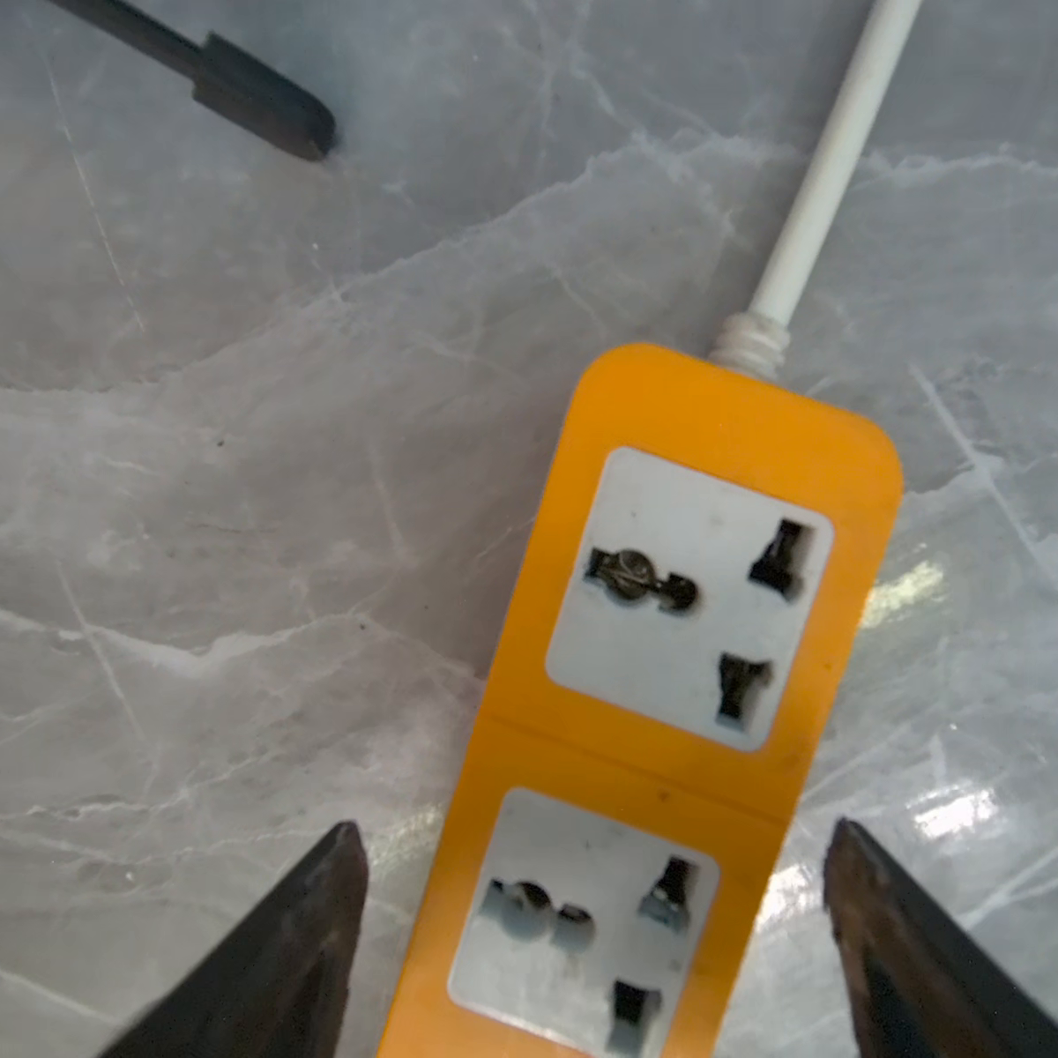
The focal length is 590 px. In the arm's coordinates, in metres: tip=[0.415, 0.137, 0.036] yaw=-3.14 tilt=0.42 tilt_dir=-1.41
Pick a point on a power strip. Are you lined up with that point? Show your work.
Power strip: at (717, 512)
Going straight down, the gripper lands at: (600, 855)
Gap right in the image ≈ 0.016 m
Gap up in the image ≈ 0.052 m
Image right, in the arm's axes = (cos(yaw), sin(yaw)) = (cos(-3.14), sin(-3.14)) = (-1.000, -0.002)
Image up, in the arm's axes = (-sin(yaw), cos(yaw)) = (0.002, -1.000)
Move = gap right · image right + gap up · image up = 0.016 · (-1.000, -0.002) + 0.052 · (0.002, -1.000) = (-0.016, -0.052) m
New position = tip + move = (0.415, 0.137) + (-0.016, -0.052) = (0.399, 0.085) m
Length of the move = √((-0.016)² + (-0.052)²) = 0.054 m
Lined up (within 0.02 m)? 0.054 ≥ 0.02, so no
